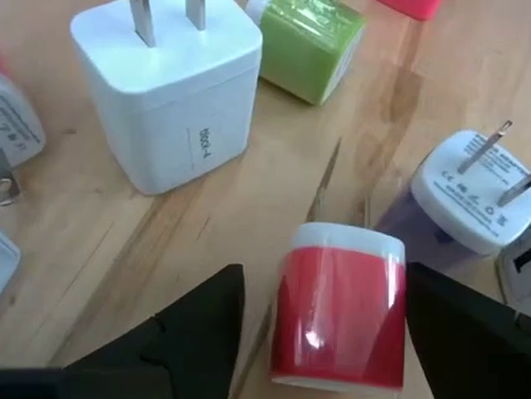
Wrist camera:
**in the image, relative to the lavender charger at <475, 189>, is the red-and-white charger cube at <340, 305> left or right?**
Left.

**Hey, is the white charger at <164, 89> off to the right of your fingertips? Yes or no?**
No.

